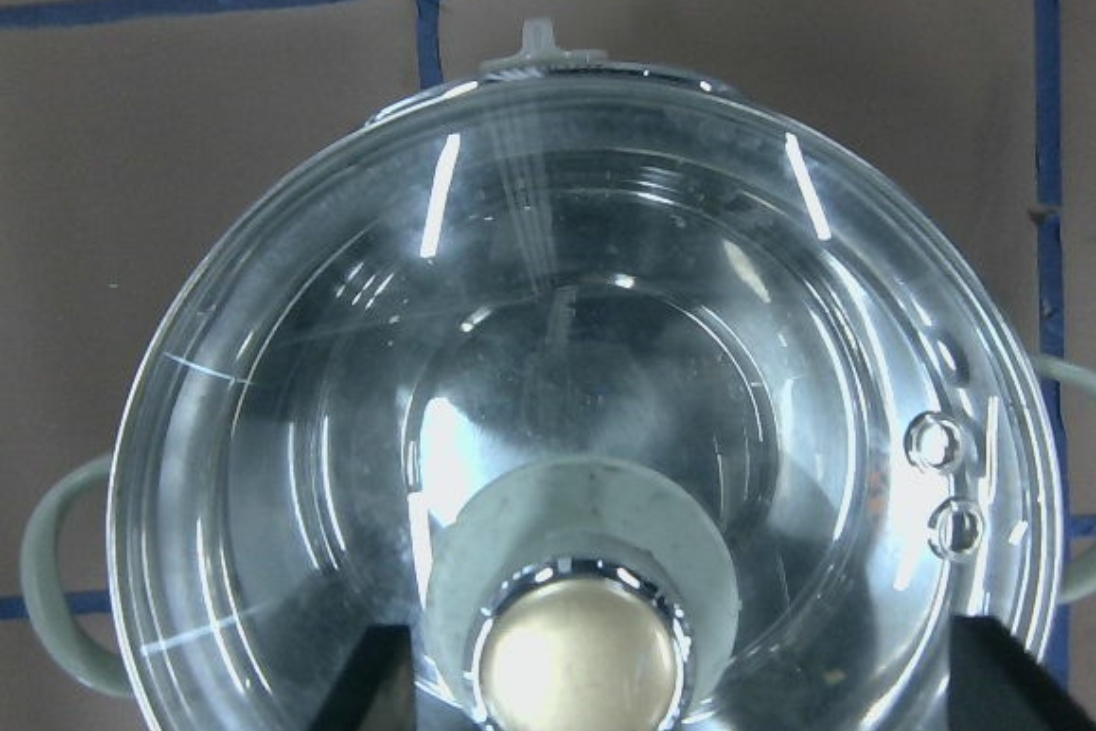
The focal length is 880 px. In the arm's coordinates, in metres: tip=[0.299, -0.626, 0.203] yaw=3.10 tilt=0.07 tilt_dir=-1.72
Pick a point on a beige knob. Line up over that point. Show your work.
Beige knob: pixel (578, 673)
Where the gripper would land: (671, 624)
Offset right in the image ~ -0.018 m
Offset up in the image ~ -0.009 m
Image right, in the arm's axes = (cos(yaw), sin(yaw)) = (cos(3.10), sin(3.10)) = (-0.999, 0.042)
Image up, in the arm's axes = (-sin(yaw), cos(yaw)) = (-0.042, -0.999)
Move = offset right * image right + offset up * image up = -0.018 * (-0.999, 0.042) + (-0.009) * (-0.042, -0.999) = (0.018, 0.008) m
Target = tip + move = (0.299, -0.626) + (0.018, 0.008) = (0.317, -0.618) m
Distance to move = sqrt(0.018**2 + 0.008**2) = 0.01970 m
Lined up before the move (within 0.02 m)? 0.01970 < 0.02, so yes
